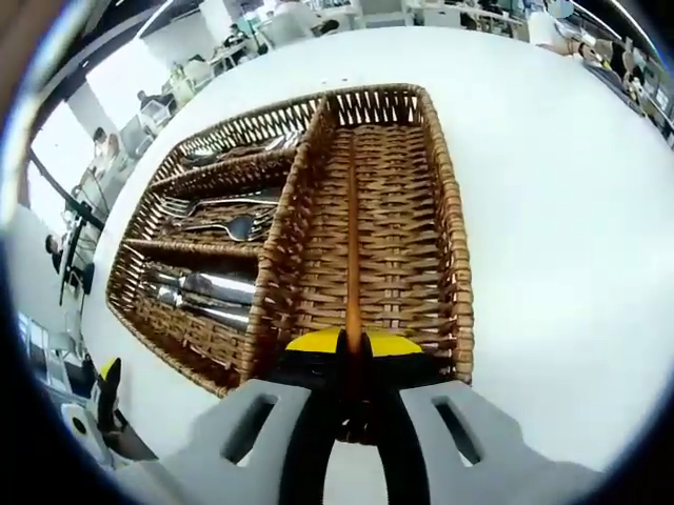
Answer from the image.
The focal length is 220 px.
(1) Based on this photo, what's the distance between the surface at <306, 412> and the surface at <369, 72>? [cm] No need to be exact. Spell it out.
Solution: Forty-two centimetres
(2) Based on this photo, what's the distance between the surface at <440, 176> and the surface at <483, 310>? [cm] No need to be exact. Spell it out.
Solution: Nine centimetres
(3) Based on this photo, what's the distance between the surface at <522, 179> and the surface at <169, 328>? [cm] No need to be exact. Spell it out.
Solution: Thirty-six centimetres
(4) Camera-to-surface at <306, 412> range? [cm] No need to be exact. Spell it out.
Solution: Five centimetres
